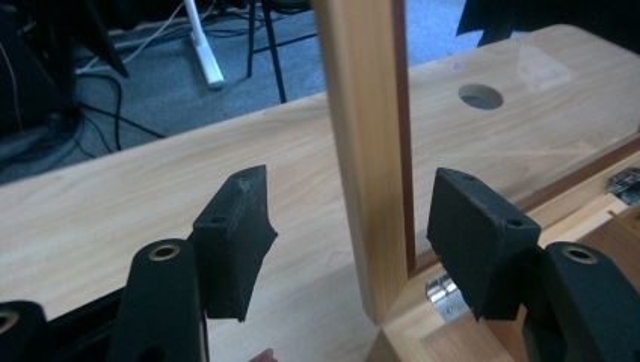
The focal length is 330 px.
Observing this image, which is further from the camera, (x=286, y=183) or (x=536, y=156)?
(x=536, y=156)

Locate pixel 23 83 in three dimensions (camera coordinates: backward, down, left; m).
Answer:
(-1.118, -0.336, 1.019)

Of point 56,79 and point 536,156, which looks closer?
point 536,156

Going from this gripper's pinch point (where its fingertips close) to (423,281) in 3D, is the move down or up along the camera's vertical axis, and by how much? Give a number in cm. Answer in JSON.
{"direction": "down", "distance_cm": 3.8}

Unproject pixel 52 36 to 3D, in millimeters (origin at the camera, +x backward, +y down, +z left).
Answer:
(-1316, -585, 1085)

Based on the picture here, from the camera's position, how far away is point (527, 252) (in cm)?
7.1

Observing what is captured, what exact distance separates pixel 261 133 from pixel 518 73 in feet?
1.059

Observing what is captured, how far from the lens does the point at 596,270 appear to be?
0.062 m

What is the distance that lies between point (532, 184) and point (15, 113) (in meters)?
1.588

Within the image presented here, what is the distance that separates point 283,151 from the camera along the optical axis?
0.317 meters

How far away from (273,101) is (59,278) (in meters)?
1.153

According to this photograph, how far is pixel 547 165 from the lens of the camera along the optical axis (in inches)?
12.06

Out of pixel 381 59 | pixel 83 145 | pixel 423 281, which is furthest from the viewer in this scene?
pixel 83 145

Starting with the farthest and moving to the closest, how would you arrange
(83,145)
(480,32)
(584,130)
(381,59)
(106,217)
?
(480,32) → (83,145) → (584,130) → (106,217) → (381,59)

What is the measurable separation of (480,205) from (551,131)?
32.9 centimetres

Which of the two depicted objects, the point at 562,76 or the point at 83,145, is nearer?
the point at 562,76

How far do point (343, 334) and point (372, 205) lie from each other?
131 mm

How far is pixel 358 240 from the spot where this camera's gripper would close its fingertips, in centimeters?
2.0

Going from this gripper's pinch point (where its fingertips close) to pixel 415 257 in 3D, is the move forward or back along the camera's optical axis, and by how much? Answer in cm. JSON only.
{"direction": "forward", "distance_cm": 3.0}

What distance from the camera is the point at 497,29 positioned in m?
1.281

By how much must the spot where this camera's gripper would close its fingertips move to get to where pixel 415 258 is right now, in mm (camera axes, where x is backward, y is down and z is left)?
(-30, 26, -32)

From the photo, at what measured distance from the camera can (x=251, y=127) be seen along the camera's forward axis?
34.0cm

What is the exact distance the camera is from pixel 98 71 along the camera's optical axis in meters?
1.475

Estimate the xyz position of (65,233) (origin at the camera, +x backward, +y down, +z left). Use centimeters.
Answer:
(-26.1, 4.2, 20.4)

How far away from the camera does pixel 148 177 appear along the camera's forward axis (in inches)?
11.70

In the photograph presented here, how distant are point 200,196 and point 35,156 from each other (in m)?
1.264

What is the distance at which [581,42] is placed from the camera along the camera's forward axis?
1.459 feet
